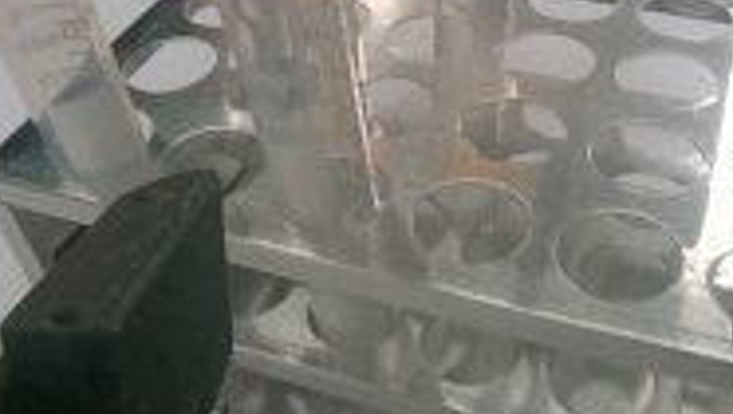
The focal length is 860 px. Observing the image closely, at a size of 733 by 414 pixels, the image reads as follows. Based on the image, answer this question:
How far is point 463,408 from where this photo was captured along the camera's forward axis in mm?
139

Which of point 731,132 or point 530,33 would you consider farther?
point 530,33

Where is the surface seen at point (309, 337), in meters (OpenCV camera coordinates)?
(-0.010, 0.023, 0.151)

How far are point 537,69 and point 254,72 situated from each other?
63 mm

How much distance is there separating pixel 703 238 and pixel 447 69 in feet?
0.20

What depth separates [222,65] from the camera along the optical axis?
0.558ft

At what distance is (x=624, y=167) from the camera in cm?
13.8

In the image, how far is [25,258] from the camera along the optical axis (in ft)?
0.55

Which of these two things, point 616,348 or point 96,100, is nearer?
point 616,348

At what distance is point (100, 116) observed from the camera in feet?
0.48

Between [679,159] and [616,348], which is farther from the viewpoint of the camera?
[679,159]

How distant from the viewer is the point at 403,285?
127mm

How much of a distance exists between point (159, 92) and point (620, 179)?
87 millimetres

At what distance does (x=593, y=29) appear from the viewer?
16.9cm

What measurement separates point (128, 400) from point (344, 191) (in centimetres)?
6.6

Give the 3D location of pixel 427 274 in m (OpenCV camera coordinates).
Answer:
(0.009, 0.010, 0.127)

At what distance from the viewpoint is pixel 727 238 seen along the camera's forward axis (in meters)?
0.13
